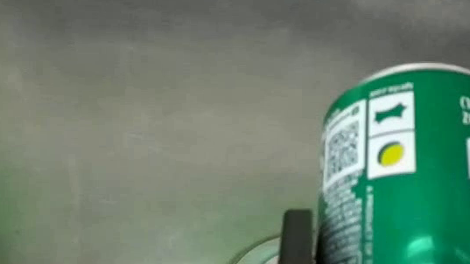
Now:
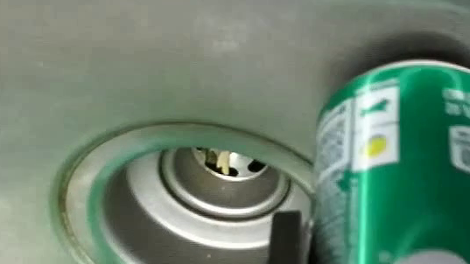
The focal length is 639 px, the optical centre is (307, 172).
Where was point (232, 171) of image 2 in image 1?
hidden
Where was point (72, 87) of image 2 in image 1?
[246, 213]
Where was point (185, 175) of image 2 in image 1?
hidden
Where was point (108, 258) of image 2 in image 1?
out of view
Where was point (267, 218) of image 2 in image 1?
out of view
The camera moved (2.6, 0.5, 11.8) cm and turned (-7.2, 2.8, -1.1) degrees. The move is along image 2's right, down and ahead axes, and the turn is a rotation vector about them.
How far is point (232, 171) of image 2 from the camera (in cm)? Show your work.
Same point in image 1: hidden, so can't triangulate
Depth ≈ 29.7 cm
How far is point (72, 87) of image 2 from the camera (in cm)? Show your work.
Same point in image 1: (246, 213)
Lens distortion: small
Without the rotation = (246, 213) rotated by (7.2, -2.8, 1.1) degrees = (214, 131)
Disparity in x = 214 - 72 = 142 px
Pixels from centre = 214 - 307 = -93 px
Depth = (focal length · move right - pixels from centre · move ahead) / disparity = (639 · 2.6 - (-93) · 11.8) / 142 = (1661.4 - (-1097.4)) / 142 = 2758.8 / 142 = 19.4 cm
